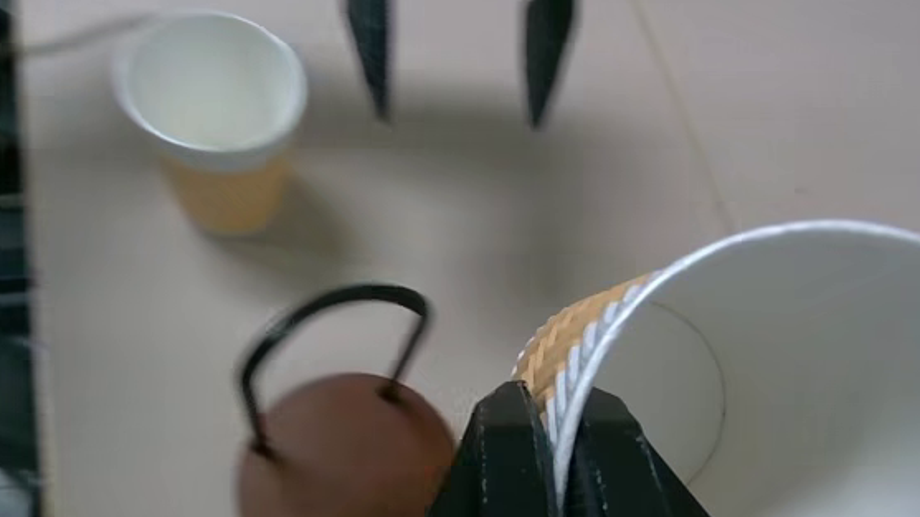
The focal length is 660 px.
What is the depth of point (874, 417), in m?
0.116
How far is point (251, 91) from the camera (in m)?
0.315
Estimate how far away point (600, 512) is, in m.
0.066
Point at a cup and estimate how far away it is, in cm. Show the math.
Position in the image: (210, 85)
Opposite edges: (158, 155), (303, 67)
Size in the image = √((303 − 158)² + (155 − 67)²) = 170 px
Actual size ≈ 7.3 cm
Distance = focal length × actual size ÷ size in the image = 660 × 7.3 ÷ 170 = 28.3 cm
